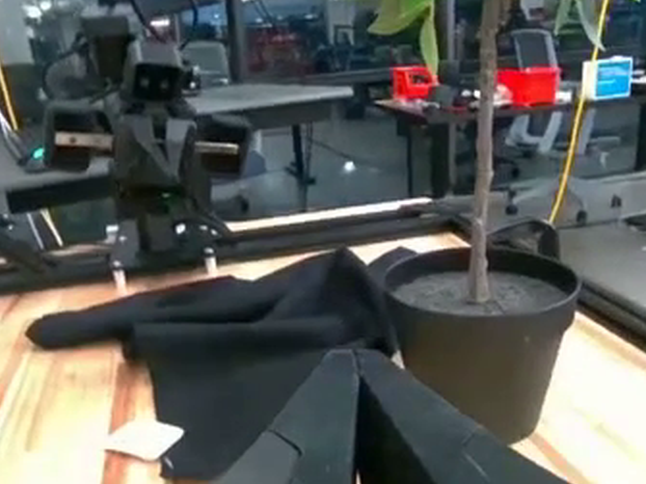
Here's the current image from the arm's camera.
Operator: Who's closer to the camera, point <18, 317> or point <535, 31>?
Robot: point <18, 317>
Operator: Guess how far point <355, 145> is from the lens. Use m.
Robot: 3.74 m
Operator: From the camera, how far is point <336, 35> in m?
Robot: 3.74 m
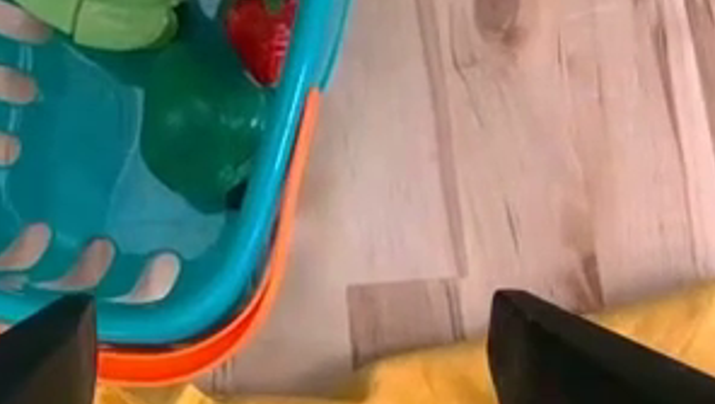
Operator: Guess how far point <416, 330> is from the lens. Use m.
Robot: 0.29 m
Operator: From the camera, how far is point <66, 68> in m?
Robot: 0.31 m
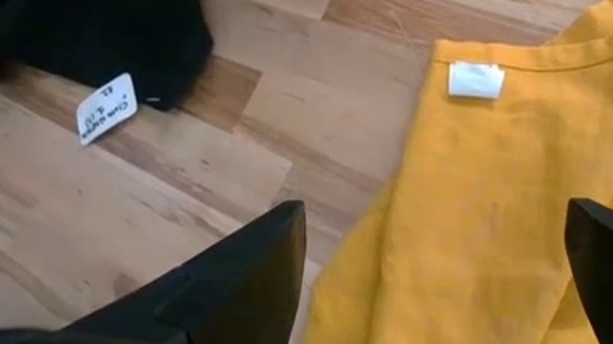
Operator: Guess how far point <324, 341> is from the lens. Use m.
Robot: 0.26 m
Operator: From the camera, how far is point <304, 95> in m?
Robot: 0.32 m
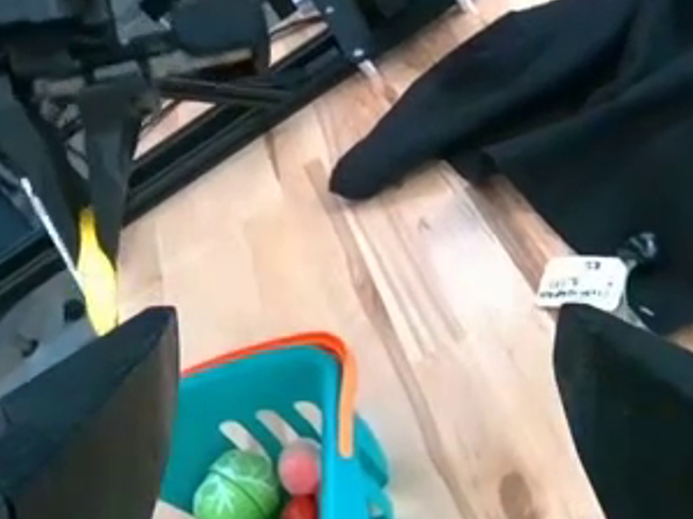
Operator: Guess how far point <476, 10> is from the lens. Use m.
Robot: 0.68 m
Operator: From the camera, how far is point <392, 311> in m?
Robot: 0.52 m
